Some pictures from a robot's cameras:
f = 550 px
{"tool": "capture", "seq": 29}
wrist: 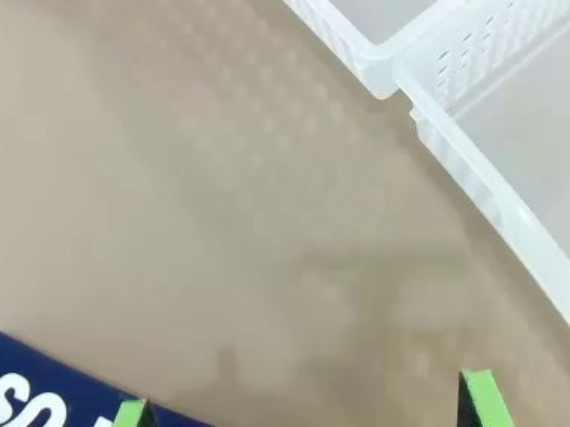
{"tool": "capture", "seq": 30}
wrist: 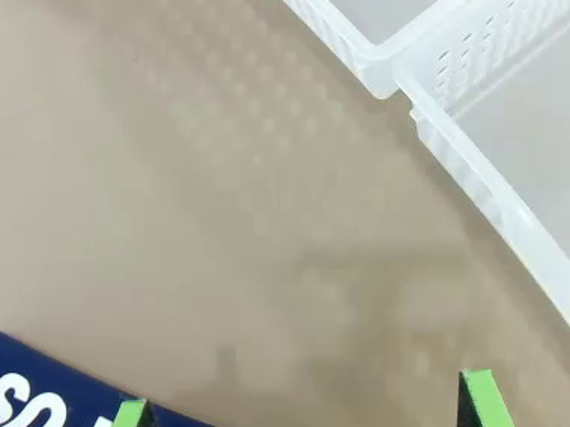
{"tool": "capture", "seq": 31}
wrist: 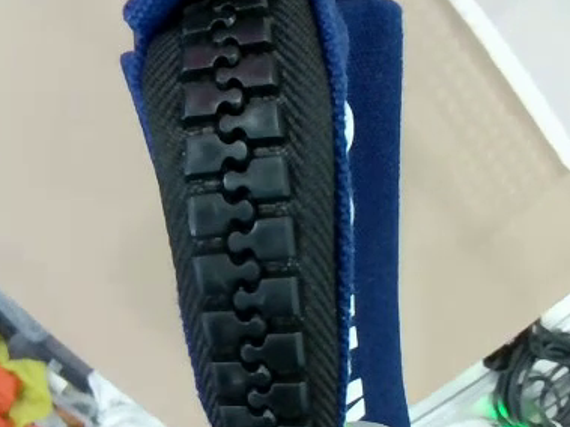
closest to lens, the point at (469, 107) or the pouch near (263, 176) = The pouch near (263, 176)
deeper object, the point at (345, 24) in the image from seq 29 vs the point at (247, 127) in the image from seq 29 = The point at (247, 127) in the image from seq 29
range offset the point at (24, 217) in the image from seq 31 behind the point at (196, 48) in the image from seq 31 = 351 mm
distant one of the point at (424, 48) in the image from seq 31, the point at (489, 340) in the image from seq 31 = The point at (489, 340) in the image from seq 31
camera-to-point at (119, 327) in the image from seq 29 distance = 259 mm
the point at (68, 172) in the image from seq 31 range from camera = 407 mm
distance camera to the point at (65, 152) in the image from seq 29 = 280 mm
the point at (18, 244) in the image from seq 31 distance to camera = 431 mm
